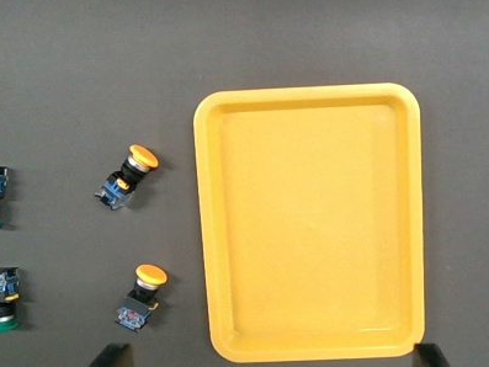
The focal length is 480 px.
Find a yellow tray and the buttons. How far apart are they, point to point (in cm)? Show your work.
Yellow tray: pixel (312, 222), depth ≈ 60.0 cm
Buttons: pixel (128, 176), depth ≈ 57.2 cm
Gap in the image plane ≈ 22.9 cm
Depth gap = 60.0 − 57.2 = 2.8 cm
Distance = √(gap in the image plane² + depth gap²) = √(22.9² + 2.8²) = 23.1 cm
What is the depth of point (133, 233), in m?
0.611
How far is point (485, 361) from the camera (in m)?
0.617
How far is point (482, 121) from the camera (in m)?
0.580
